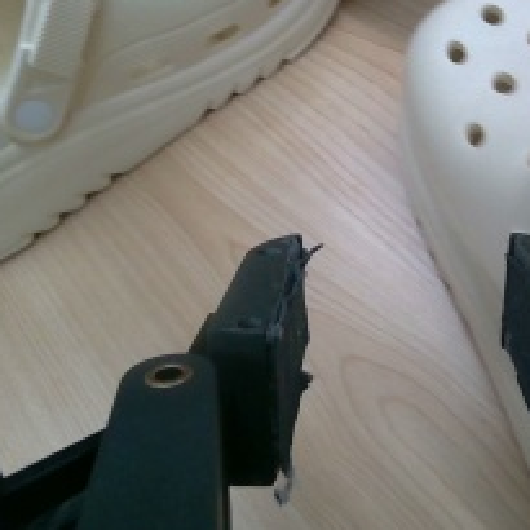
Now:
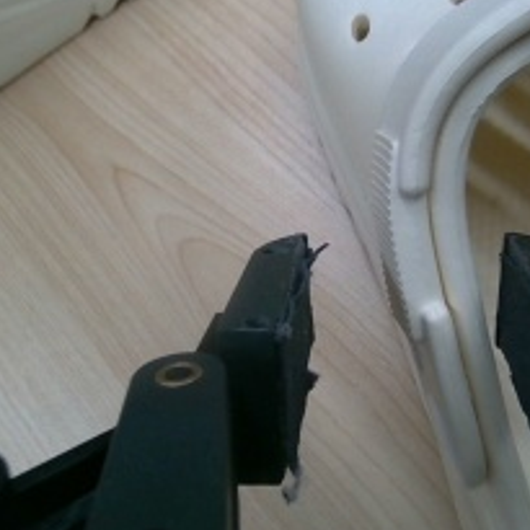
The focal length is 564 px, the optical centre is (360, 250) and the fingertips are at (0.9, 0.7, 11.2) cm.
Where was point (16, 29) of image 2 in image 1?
[147, 123]
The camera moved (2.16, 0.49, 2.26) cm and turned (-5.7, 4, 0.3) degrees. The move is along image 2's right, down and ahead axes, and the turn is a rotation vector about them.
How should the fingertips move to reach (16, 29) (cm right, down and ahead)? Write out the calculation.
Same point in image 1: (147, 123)
Lens distortion: small
With the camera's turn undone = (147, 123) rotated by (5.7, -4, -0.3) degrees = (93, 59)
Disparity in x = 93 − 16 = 77 px
Pixels from centre = 93 − 360 = -267 px
Depth = (focal length × move right − pixels from centre × move ahead) ÷ disparity = (564 × 2.16 − (-267) × 2.26) ÷ 77 = (1218.24 − (-603.42)) ÷ 77 = 1821.66 ÷ 77 = 23.7 cm
Right of the camera ≈ -14.7 cm
Down from the camera ≈ -9.3 cm
Offset = (right, down, depth) − fingertips = (-14.7, -9.3, 23.7) − (0.9, 0.7, 11.2) = (-15.6, -10.0, 12.5) cm
Between the fingers? no
